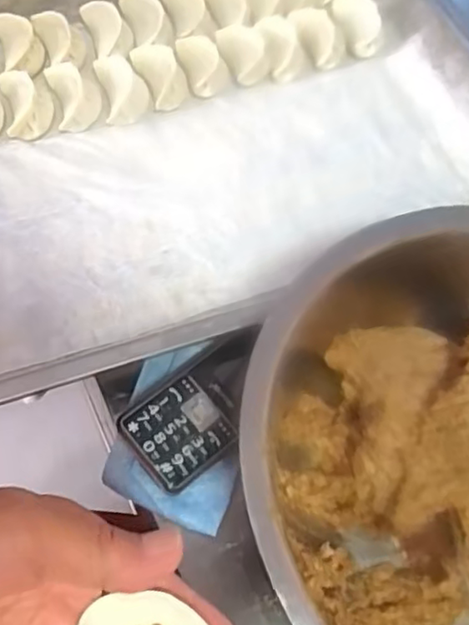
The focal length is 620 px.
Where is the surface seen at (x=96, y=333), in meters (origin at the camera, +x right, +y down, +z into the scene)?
(-0.090, 0.013, 0.389)

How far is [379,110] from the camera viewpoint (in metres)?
0.515

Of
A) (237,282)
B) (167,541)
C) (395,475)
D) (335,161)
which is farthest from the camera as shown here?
(335,161)

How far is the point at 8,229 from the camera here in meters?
0.411

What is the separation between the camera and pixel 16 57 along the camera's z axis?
45.2cm

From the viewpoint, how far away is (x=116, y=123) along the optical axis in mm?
464

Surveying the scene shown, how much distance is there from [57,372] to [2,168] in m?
0.191

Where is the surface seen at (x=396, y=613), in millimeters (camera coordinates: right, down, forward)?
(83, 158, 336)

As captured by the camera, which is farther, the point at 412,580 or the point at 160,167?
the point at 160,167

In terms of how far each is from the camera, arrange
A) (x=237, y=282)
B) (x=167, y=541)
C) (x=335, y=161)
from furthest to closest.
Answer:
1. (x=335, y=161)
2. (x=237, y=282)
3. (x=167, y=541)

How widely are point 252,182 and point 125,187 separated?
0.308 ft

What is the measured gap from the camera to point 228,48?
49.8 cm

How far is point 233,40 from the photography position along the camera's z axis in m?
0.500

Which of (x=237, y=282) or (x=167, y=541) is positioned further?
(x=237, y=282)

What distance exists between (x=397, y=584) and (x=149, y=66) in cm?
39.3

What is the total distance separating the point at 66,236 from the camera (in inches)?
16.40

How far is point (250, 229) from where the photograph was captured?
1.469 feet

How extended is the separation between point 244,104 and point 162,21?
9.3 centimetres

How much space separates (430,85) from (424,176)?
102 mm

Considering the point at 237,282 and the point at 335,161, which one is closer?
the point at 237,282

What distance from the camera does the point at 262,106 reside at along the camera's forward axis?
0.498m

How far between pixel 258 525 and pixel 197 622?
0.050 m

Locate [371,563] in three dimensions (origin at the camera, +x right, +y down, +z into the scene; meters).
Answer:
(0.074, 0.140, 0.357)
